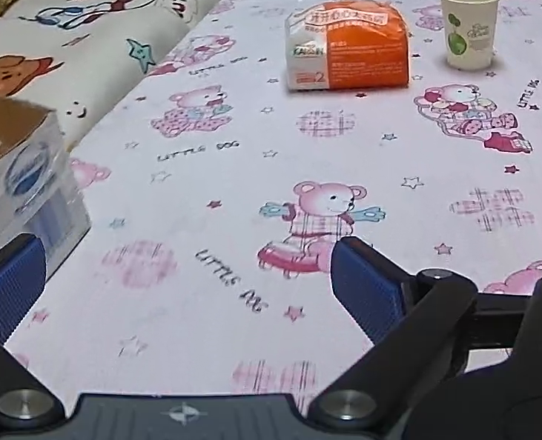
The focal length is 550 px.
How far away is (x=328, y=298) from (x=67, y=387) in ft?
0.473

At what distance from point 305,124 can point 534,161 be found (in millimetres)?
194

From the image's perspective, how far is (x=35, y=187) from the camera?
0.301 meters

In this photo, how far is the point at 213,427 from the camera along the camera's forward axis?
58 millimetres

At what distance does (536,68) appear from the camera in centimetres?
50.8

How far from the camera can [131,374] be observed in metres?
0.266

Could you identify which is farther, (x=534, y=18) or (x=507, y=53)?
(x=534, y=18)

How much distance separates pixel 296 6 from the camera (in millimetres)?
748

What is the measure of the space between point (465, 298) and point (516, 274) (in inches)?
9.17

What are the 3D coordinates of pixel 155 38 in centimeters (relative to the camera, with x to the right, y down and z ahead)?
(-22.3, -35.0, 101.4)

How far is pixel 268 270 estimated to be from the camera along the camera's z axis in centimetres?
32.2

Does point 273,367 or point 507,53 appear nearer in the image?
point 273,367

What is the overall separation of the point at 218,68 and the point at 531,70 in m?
0.339

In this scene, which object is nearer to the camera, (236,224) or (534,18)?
(236,224)

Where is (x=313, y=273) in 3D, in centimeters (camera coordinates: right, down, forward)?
(2.4, 3.1, 31.7)

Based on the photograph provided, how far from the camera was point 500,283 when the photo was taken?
0.953 feet

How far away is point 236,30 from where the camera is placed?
0.685 meters

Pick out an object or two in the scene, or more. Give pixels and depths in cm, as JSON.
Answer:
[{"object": "paper cup", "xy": [468, 28], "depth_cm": 48.9}, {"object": "orange tissue pack", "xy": [349, 50], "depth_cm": 48.0}, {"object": "pink bear-print table", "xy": [516, 235], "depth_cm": 32.0}, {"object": "box", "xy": [12, 176], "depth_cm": 28.1}]
